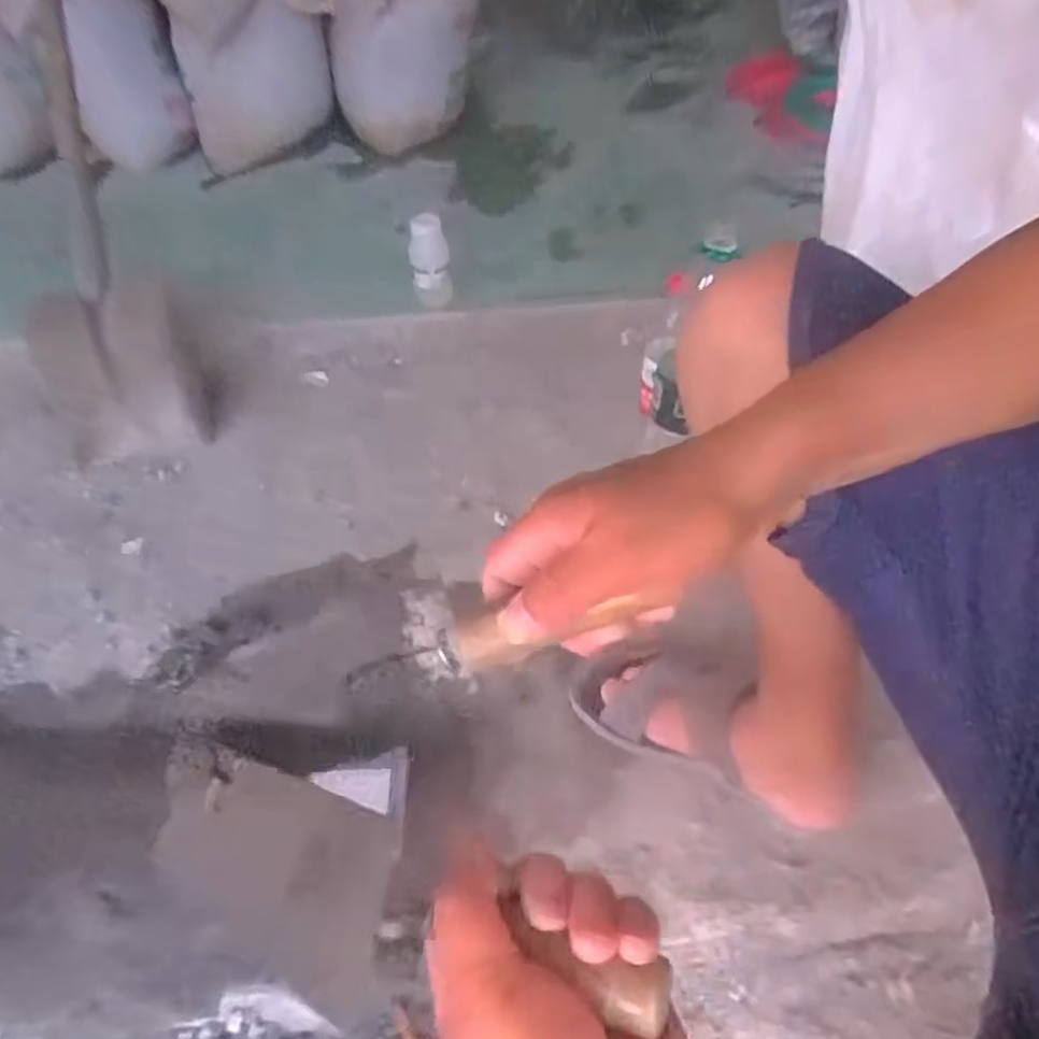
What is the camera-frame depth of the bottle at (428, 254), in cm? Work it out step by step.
Edges: (423, 212), (437, 309)
Physical span parallel to the image plane ≈ 14.8 cm
Apparent span = √((437 - 423)² + (309 - 212)²) = 98 px
Focal length ≈ 720 px
Distance from the camera = focal length × physical span / apparent span = 720 × 14.8 / 98 = 108.7 cm
